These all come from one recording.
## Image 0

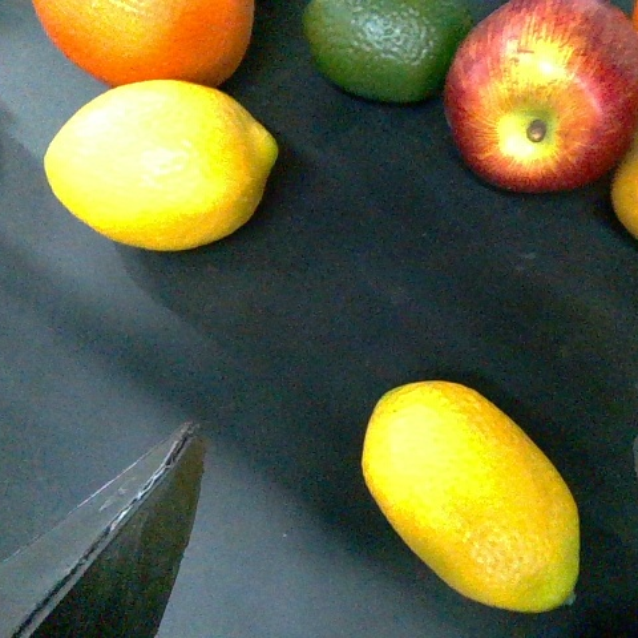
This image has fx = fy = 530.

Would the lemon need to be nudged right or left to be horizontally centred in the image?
Left.

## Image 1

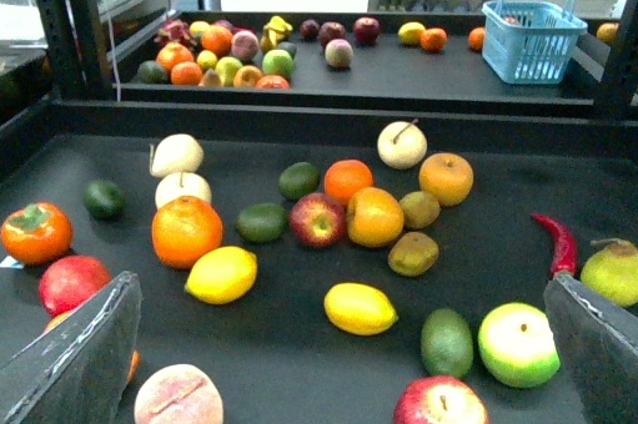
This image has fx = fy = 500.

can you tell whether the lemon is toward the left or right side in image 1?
Left.

